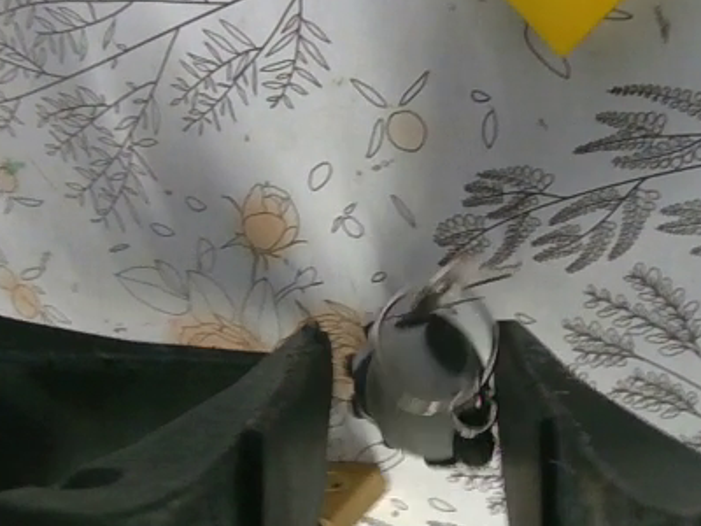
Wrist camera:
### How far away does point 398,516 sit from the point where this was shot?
Roughly 21 centimeters.

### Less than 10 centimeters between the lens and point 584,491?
Yes.

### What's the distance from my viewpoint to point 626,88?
Roughly 14 centimeters.

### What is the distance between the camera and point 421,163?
Roughly 16 centimeters.

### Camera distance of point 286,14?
Roughly 16 centimeters.

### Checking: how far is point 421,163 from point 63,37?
Roughly 10 centimeters.

